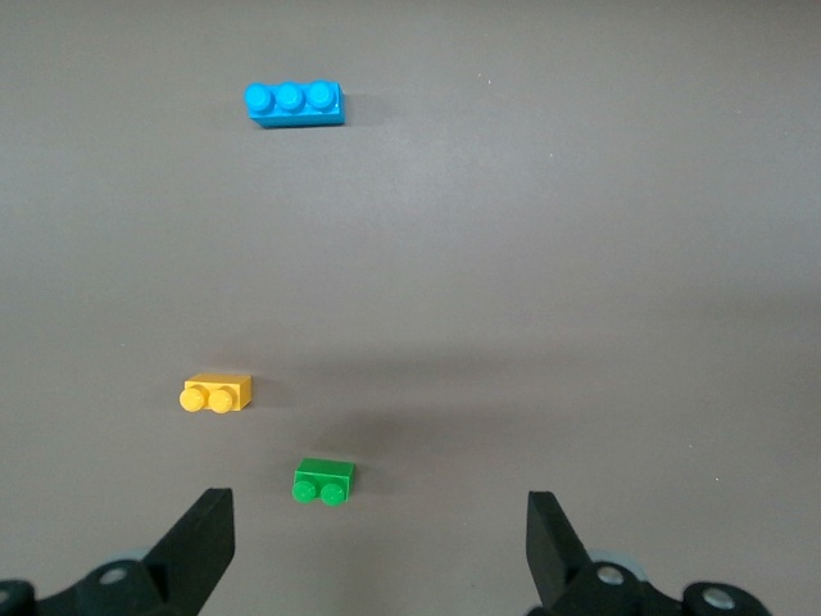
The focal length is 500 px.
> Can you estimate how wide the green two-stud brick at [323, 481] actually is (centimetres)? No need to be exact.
~7 cm
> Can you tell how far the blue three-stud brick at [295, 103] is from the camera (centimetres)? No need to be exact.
~50 cm
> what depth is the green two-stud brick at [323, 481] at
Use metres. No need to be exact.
~0.56 m
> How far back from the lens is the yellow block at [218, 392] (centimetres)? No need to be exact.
~54 cm
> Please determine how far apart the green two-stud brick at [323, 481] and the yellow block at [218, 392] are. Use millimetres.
~154 mm
